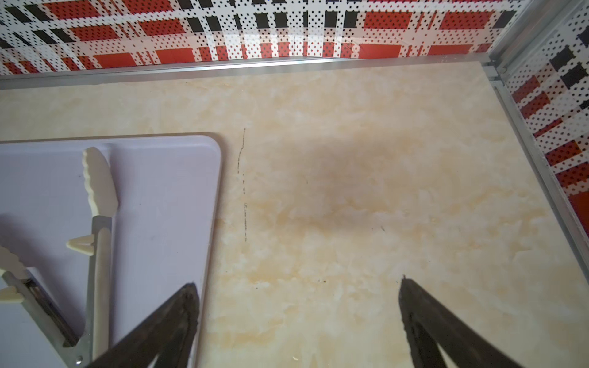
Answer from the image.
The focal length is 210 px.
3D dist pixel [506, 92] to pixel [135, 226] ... 56.3cm.
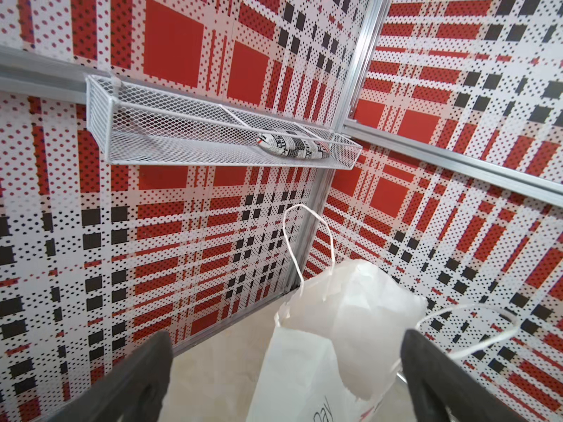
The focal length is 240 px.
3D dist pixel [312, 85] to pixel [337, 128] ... 12.5cm.
